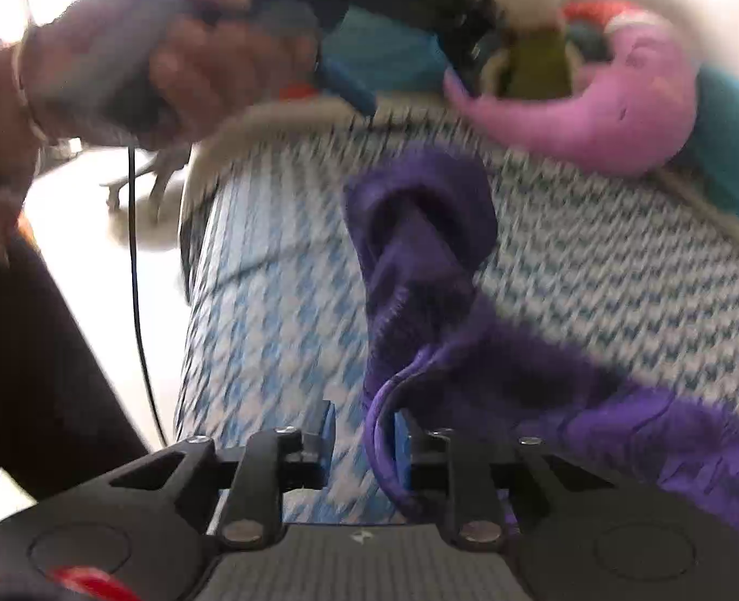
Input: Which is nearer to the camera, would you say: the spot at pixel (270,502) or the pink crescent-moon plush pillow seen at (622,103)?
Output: When the spot at pixel (270,502) and the pink crescent-moon plush pillow seen at (622,103) are compared by distance to the camera, the closer is the spot at pixel (270,502).
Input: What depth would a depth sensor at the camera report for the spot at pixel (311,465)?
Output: Measured from the camera, the spot at pixel (311,465) is 8.8cm away.
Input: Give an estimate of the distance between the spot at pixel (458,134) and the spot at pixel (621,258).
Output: As the crow flies, the spot at pixel (458,134) to the spot at pixel (621,258) is 23.9cm.
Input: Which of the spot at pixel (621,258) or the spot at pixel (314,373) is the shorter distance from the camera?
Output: Weighing the spot at pixel (621,258) against the spot at pixel (314,373) for camera distance, the nearer is the spot at pixel (314,373).
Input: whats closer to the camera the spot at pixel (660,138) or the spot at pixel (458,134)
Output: From the camera's viewpoint, the closer of the spot at pixel (660,138) and the spot at pixel (458,134) is the spot at pixel (660,138).
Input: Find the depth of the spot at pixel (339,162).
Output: From the lens, the spot at pixel (339,162) is about 37.7cm away.
